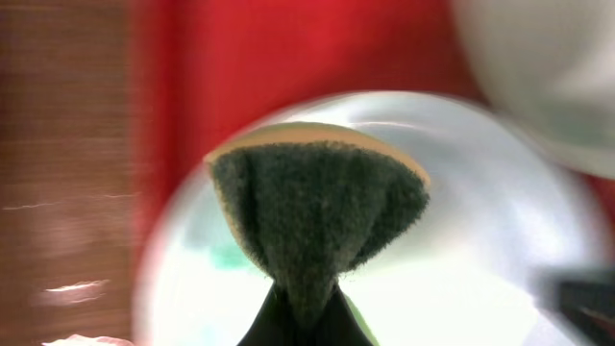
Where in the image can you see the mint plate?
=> (480, 239)
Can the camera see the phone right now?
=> No.
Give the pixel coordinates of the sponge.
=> (317, 208)
